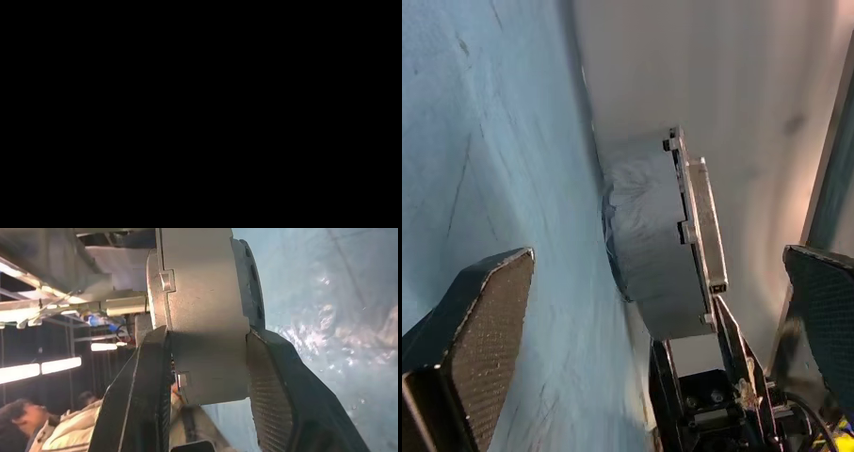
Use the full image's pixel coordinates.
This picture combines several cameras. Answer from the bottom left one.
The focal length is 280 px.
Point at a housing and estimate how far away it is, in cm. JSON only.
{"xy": [199, 302], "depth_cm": 9.2}
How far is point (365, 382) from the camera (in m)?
0.179
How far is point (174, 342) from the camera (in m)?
0.093
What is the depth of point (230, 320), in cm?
9.1
